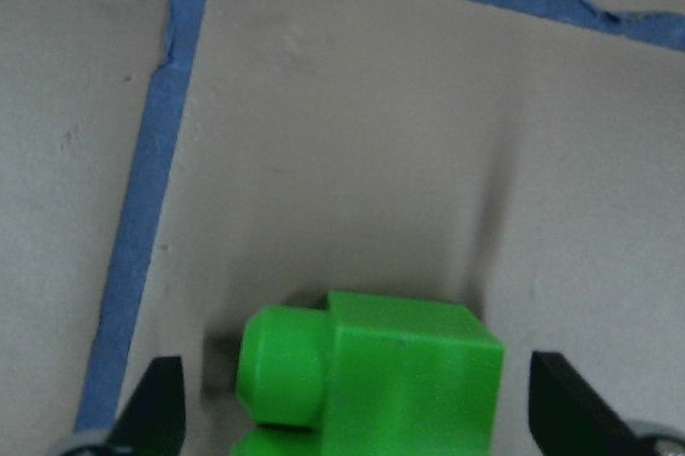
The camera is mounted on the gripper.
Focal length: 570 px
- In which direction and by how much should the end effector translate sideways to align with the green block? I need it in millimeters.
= right: 2
